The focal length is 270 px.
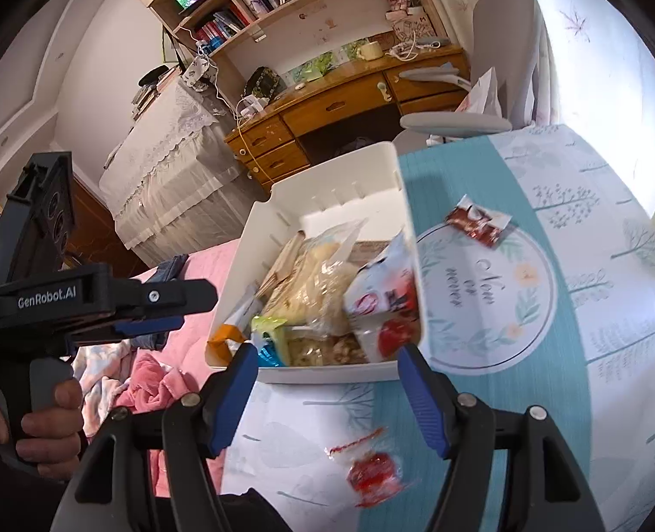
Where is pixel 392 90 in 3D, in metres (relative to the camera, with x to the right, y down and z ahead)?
(0.256, -0.710, 0.865)

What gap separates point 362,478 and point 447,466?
3.11 inches

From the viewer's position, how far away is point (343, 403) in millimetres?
256

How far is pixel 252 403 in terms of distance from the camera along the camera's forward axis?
30.5 centimetres

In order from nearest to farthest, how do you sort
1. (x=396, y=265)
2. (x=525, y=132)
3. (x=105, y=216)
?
(x=396, y=265)
(x=525, y=132)
(x=105, y=216)

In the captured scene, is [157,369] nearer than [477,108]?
No

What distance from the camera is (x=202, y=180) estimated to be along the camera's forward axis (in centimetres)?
127.9

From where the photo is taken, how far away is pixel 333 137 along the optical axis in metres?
1.512

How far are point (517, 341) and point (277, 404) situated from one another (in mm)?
284

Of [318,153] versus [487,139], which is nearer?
[487,139]

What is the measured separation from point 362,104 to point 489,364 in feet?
3.499

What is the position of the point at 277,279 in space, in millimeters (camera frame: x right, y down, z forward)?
(-63, 17, 329)

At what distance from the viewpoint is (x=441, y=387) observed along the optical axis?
0.260 ft

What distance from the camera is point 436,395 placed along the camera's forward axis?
0.246ft

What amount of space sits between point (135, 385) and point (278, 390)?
58.4 centimetres

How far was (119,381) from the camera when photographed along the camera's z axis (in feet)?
2.144

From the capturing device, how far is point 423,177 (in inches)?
15.88

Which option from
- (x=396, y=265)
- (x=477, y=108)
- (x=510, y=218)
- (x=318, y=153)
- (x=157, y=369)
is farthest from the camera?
(x=318, y=153)

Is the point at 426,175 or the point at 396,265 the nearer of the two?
the point at 396,265

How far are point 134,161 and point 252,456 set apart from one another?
1.954 meters

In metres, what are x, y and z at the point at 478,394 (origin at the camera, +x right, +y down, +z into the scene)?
(0.143, 0.119, 0.197)

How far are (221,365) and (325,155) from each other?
4.442ft

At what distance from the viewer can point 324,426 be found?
0.249 meters
